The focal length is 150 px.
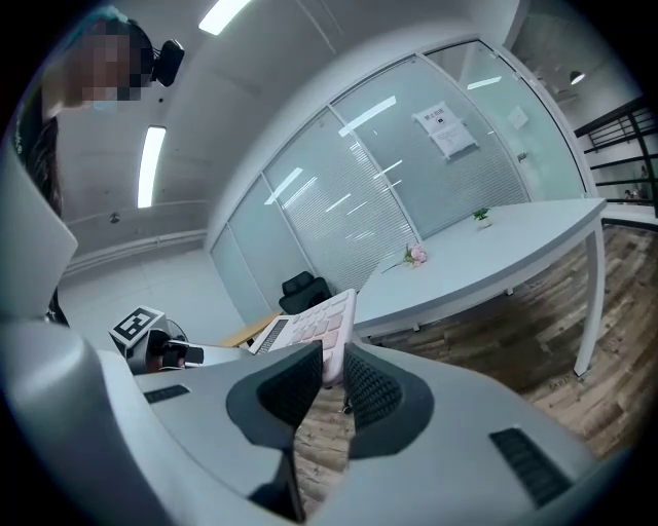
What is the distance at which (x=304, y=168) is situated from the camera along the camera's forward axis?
5.066 ft

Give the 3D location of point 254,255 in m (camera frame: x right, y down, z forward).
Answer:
(-1.175, -0.166, 2.211)

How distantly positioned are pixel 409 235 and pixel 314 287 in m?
1.033

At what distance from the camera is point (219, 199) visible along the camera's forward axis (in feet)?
7.584

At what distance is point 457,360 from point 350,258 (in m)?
1.273

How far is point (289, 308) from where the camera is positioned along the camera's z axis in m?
1.501

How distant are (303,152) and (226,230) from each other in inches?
74.78

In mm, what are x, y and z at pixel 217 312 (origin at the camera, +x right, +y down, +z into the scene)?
(-2299, 936, 2646)

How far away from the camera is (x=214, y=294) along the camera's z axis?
2.736 meters

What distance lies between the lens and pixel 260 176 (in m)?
1.819

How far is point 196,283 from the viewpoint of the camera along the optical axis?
2558 mm

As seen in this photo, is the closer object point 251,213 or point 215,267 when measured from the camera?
point 251,213

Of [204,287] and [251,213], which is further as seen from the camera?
[204,287]

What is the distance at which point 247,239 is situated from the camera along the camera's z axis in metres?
2.205

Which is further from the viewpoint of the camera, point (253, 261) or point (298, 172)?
point (253, 261)

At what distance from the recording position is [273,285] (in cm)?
217.9

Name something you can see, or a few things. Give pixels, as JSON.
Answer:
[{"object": "calculator", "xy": [308, 326]}, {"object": "table", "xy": [483, 252]}]

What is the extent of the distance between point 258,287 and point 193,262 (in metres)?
1.789
